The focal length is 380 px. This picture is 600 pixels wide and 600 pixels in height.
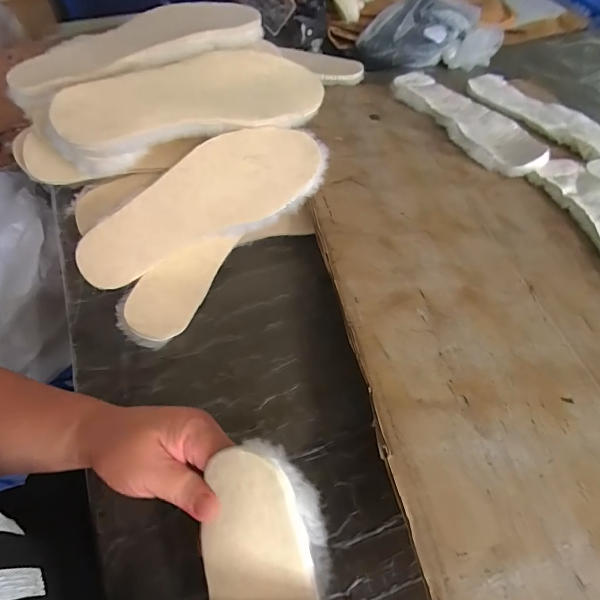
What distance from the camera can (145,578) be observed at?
292 mm

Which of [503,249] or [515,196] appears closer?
[503,249]

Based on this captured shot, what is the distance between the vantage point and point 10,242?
0.479 m

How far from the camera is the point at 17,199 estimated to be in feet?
1.801

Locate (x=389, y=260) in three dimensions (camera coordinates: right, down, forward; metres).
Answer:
(0.091, -0.040, 0.389)

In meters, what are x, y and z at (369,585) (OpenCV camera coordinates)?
(0.055, 0.224, 0.300)

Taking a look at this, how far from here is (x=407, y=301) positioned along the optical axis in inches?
14.12

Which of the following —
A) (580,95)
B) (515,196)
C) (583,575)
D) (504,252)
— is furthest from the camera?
(580,95)

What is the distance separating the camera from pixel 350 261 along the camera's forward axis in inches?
15.22

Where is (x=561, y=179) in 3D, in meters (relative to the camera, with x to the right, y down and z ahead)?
(0.322, -0.148, 0.472)

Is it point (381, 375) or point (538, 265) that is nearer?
point (381, 375)

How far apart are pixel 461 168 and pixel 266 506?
469 mm

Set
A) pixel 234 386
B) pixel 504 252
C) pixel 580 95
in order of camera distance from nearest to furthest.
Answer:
1. pixel 234 386
2. pixel 504 252
3. pixel 580 95

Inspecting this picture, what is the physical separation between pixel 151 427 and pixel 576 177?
0.543 meters

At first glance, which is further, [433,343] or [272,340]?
[272,340]

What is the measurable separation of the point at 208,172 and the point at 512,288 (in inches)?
13.02

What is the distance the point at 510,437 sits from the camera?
28.3cm

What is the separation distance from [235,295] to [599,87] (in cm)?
76.1

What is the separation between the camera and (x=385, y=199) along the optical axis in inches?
17.99

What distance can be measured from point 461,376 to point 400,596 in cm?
17.7

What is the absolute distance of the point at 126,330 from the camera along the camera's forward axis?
1.291ft

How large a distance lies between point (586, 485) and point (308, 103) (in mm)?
432

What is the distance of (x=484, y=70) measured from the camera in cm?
67.3
